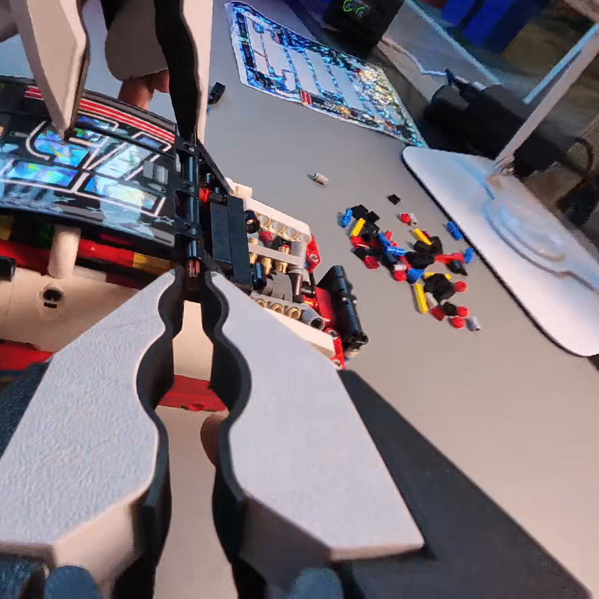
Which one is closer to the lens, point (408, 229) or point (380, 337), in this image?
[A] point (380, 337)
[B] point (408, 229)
A
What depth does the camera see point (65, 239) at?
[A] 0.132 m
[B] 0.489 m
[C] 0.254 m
A
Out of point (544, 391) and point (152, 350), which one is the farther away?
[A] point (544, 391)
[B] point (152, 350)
A
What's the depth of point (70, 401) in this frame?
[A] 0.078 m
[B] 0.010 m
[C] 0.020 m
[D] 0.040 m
A
